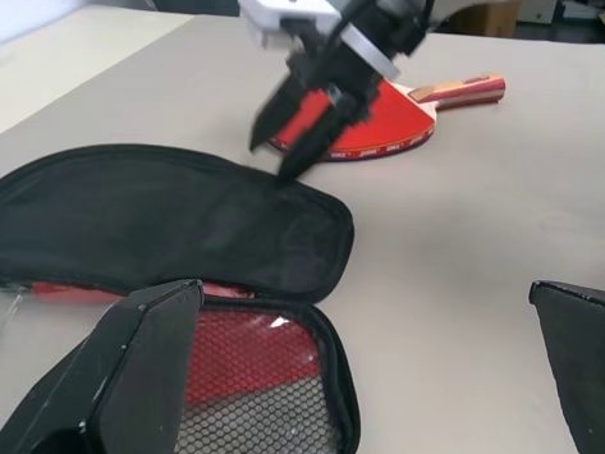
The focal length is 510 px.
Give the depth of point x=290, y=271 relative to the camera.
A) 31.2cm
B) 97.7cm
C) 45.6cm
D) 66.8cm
A
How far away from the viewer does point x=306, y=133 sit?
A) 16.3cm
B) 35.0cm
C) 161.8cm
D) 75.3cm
B
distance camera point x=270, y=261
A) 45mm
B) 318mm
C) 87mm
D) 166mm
B
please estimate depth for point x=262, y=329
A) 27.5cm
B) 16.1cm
A
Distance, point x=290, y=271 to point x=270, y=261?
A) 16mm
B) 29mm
A
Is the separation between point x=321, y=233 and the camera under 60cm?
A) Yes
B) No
A
